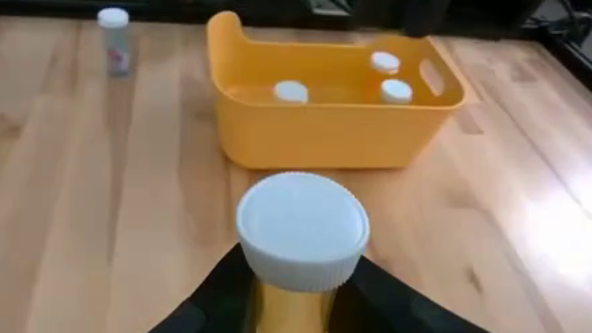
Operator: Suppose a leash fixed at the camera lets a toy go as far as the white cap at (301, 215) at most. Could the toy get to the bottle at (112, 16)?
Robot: no
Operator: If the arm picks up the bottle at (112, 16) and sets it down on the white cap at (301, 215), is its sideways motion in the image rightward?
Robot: yes
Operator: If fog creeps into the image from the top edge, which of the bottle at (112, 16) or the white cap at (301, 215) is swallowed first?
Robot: the bottle
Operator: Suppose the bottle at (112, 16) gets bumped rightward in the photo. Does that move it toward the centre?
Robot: yes
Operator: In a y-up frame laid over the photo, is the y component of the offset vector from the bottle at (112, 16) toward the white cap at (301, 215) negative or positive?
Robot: negative
